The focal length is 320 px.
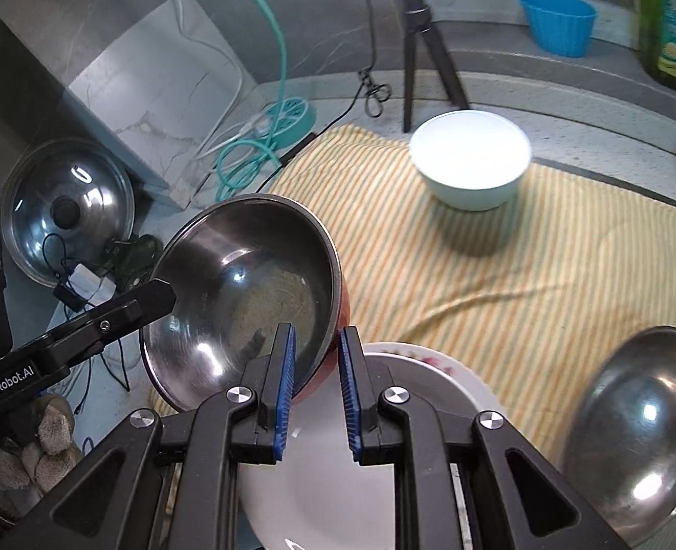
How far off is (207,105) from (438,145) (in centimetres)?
46.4

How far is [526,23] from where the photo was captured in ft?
0.97

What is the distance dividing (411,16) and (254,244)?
0.941 feet

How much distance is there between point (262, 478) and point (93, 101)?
542 millimetres

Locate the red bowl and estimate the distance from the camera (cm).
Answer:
(249, 299), 16.8 cm

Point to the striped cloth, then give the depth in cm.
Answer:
[516, 279], 23.2 cm

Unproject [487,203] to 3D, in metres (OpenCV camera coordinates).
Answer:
(0.124, -0.057, 0.235)

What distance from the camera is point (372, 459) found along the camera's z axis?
69 millimetres

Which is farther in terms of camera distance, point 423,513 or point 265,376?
point 265,376

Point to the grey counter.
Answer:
(592,146)

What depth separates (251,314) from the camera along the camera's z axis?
166 millimetres

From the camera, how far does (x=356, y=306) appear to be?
0.28m

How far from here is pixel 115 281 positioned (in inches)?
19.00

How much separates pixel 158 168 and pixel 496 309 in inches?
21.38

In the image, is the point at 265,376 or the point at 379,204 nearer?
the point at 265,376

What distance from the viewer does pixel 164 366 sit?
0.14 metres

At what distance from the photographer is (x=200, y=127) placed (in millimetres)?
504

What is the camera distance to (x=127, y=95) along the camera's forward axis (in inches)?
14.34

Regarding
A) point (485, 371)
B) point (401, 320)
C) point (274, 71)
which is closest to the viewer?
point (485, 371)

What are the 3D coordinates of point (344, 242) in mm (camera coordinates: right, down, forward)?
(7, -33, 317)
